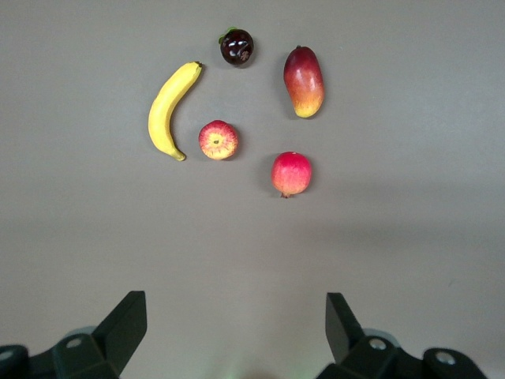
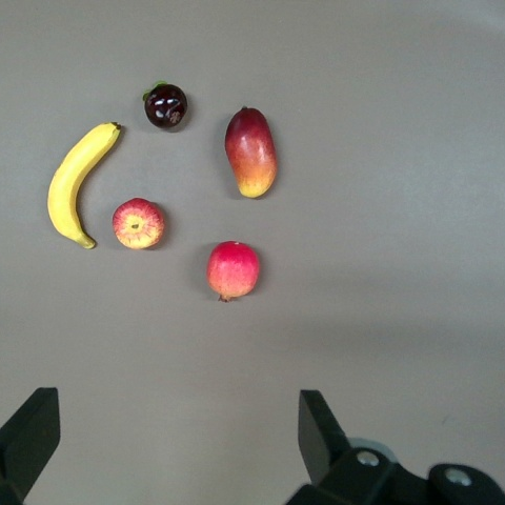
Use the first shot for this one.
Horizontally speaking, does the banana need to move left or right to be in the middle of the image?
right
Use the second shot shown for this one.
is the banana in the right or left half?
left
